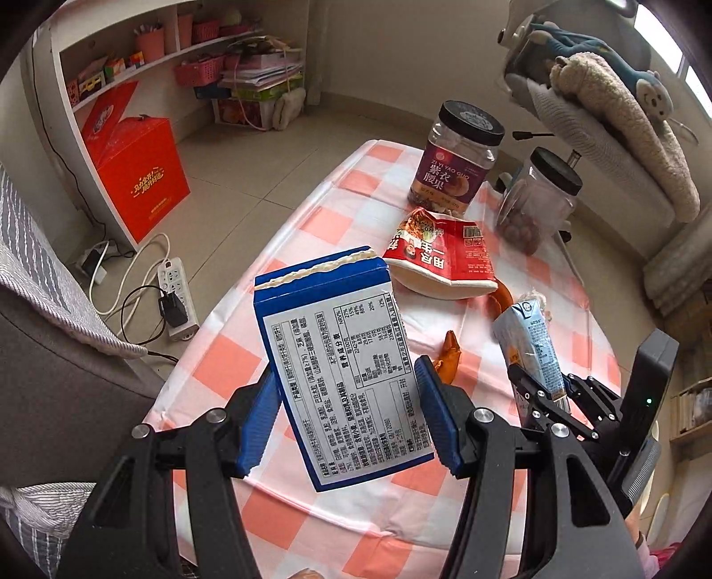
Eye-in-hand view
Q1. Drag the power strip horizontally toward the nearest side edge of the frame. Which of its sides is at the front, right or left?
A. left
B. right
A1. A

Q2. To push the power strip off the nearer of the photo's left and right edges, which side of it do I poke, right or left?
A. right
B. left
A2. A

